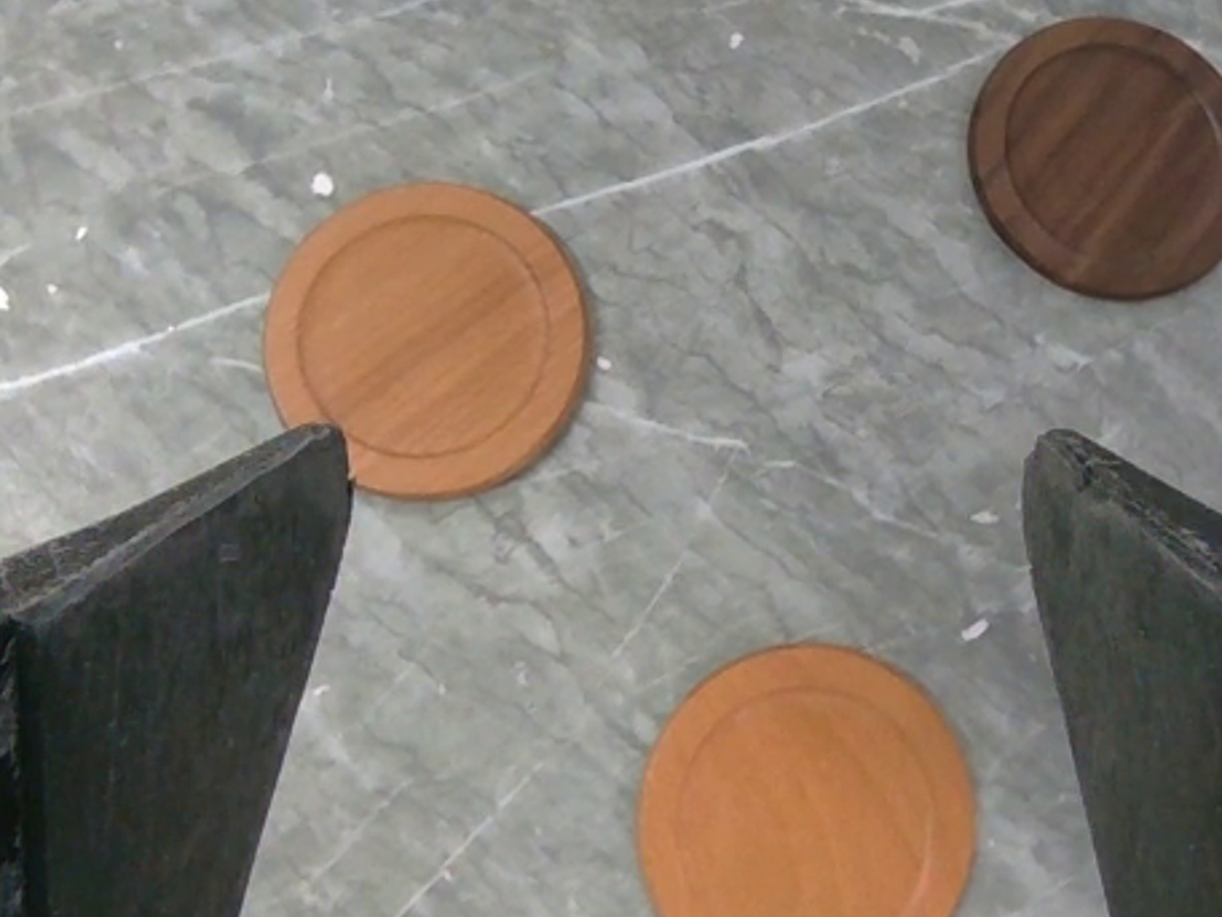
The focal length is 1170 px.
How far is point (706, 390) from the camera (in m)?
0.33
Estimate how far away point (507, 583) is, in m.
0.32
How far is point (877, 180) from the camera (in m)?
0.35
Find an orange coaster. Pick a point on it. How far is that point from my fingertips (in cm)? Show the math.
Where the fingertips would meet: pixel (683, 460), depth ≈ 14.9 cm
Orange coaster: pixel (805, 800), depth ≈ 30.9 cm
Ahead = object depth − fingertip depth = 30.9 − 14.9 = 16.0 cm
Right of the fingertips ≈ 2.6 cm
Down from the fingertips ≈ 11.1 cm
Straight-line distance = √(ahead² + right² + down²) = √(16.0² + 2.6² + 11.1²) = 19.6 cm
